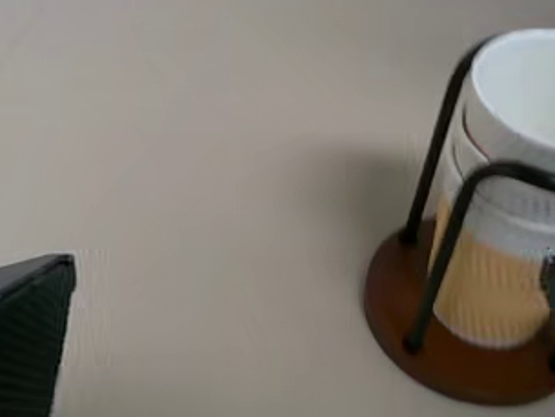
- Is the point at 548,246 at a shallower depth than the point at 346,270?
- Yes.
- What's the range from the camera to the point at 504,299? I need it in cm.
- 28.7 cm or so.
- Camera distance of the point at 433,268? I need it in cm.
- The depth is 28.2 cm.
